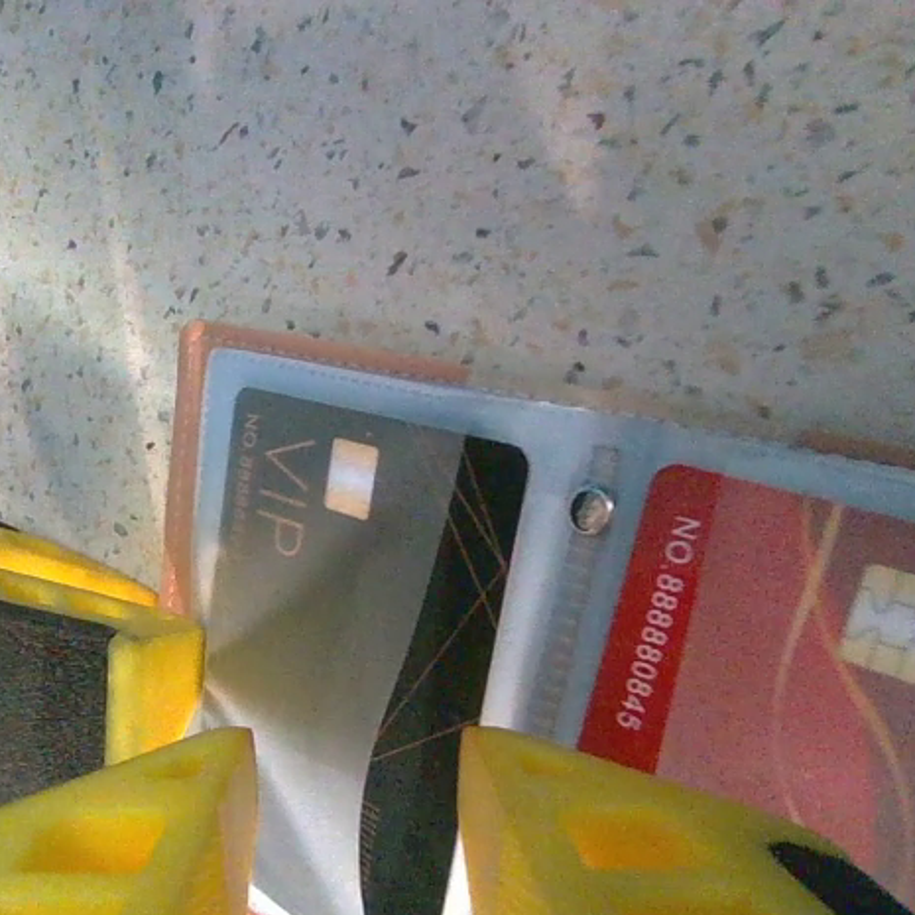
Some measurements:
### With depth held fixed, what translation aligns the gripper with the red credit card seen at (786, 673), in mm? Count right and up as positive.
49, 14

### From the wrist camera view, how far is the grey-black VIP credit card seen at (366, 526) from the fingertips, in mm?
37

